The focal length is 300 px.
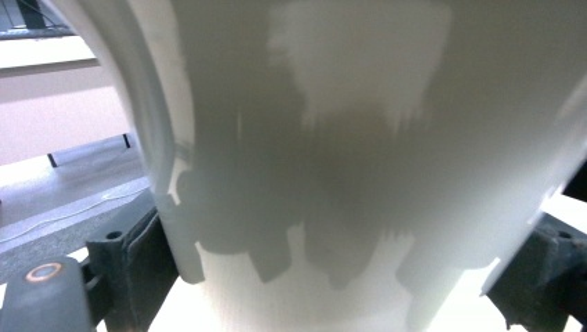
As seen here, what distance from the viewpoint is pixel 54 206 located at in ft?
4.982

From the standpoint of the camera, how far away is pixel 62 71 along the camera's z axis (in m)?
1.210

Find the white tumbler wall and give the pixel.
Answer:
(346, 159)

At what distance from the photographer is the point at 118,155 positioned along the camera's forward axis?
77.94 inches

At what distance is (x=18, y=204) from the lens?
153.7 centimetres

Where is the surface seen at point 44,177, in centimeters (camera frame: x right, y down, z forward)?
(-145.4, 6.7, 174.2)

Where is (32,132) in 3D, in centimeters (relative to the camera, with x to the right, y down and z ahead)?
(-107.3, -14.1, 122.5)

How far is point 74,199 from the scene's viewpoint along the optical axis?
5.127 ft

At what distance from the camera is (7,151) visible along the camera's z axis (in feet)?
3.937

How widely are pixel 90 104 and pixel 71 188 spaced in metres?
0.619

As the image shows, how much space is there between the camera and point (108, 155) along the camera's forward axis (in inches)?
77.95

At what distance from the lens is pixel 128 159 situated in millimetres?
1932
